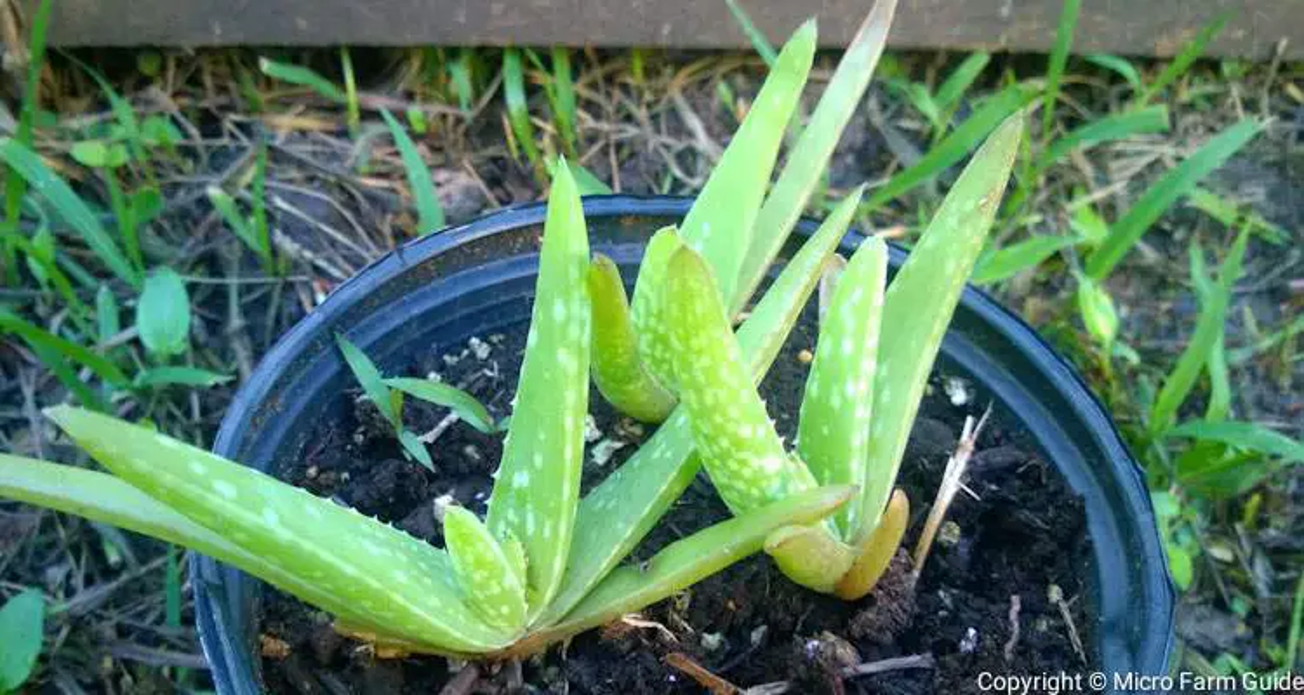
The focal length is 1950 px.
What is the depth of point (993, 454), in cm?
44.4
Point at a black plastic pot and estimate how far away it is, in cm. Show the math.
Position in the image: (619, 225)
Endpoints: (265, 364), (1134, 468)
Size in the image = √((1134 - 265)² + (468 - 364)²) = 875 px
Actual size ≈ 19.9 cm
Depth = focal length · actual size / size in the image = 1950 · 19.9 / 875 = 44.3 cm
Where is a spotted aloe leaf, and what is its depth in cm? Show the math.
Position in the image: (289, 536)
Endpoints: (49, 414), (505, 643)
Size in the image = √((505 - 49)² + (643 - 414)²) = 510 px
Actual size ≈ 9.0 cm
Depth = focal length · actual size / size in the image = 1950 · 9.0 / 510 = 34.4 cm
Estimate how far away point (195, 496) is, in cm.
32.8
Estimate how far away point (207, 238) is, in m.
0.58
